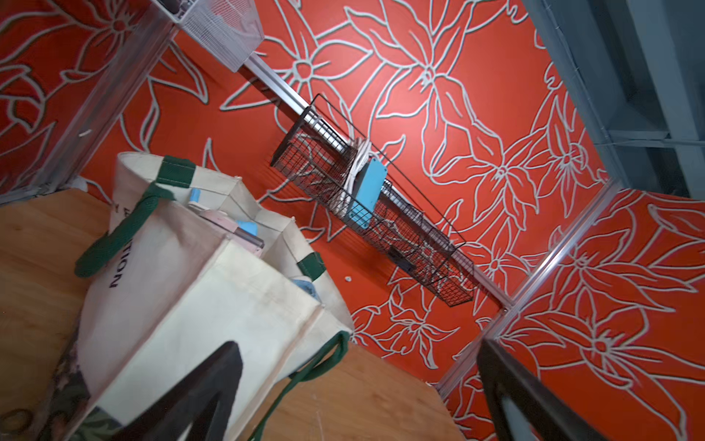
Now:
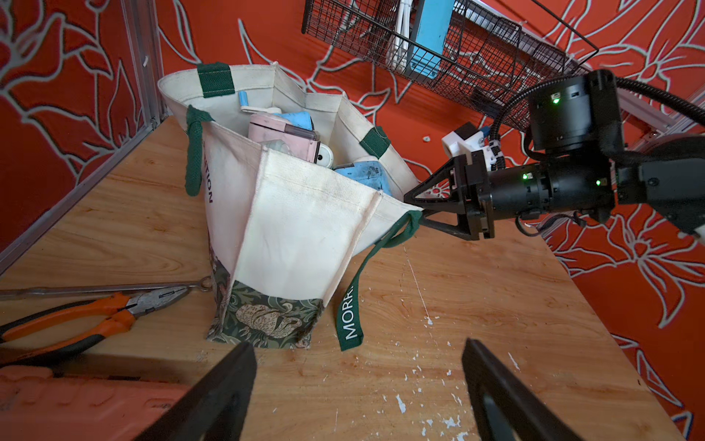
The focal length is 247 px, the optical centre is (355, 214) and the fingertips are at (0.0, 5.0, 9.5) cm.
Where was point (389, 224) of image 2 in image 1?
[319, 344]
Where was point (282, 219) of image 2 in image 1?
[211, 317]
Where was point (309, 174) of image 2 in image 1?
[259, 272]
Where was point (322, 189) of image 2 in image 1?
[267, 291]
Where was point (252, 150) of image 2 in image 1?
[209, 236]
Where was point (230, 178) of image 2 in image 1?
[161, 261]
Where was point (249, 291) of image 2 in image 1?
[110, 427]
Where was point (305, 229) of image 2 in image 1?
[233, 336]
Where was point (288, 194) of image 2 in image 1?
[229, 289]
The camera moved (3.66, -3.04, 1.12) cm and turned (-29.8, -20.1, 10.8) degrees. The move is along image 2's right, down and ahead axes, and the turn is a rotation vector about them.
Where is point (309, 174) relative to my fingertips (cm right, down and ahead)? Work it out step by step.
Match in image 1: (259, 272)
Lens distortion: small
With the camera's turn undone = (259, 272) rotated by (29.8, 20.1, -10.8) degrees = (351, 148)
Disparity in x = 351 - 309 = 42 px
Pixels from centre = 351 - 355 = -4 px
Depth = (focal length * move right - pixels from centre * move ahead) / disparity = (247 * 3.66 - (-4) * 1.12) / 42 = (904.02 - (-4.48)) / 42 = 908.5 / 42 = 21.6 cm
Right of the camera: about -4.0 cm
Down from the camera: about -3.3 cm
From the fingertips = (right, down, depth) - fingertips = (-4.0, -3.3, 21.6) - (0.0, 5.0, 9.5) = (-4.0, -8.3, 12.1) cm
If I closed now, would that point be between the fingertips? no
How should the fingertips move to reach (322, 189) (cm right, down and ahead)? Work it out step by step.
Match in image 1: (267, 291)
Lens distortion: small
With the camera's turn undone = (267, 291) rotated by (29.8, 20.1, -10.8) degrees = (362, 164)
Disparity in x = 362 - 322 = 40 px
Pixels from centre = 362 - 355 = 7 px
Depth = (focal length * move right - pixels from centre * move ahead) / disparity = (247 * 3.66 - 7 * 1.12) / 40 = (904.02 - 7.84) / 40 = 896.18 / 40 = 22.4 cm
Right of the camera: about -3.0 cm
Down from the camera: about -2.1 cm
From the fingertips = (right, down, depth) - fingertips = (-3.0, -2.1, 22.4) - (0.0, 5.0, 9.5) = (-3.0, -7.1, 12.9) cm
If I closed now, would that point be between the fingertips? no
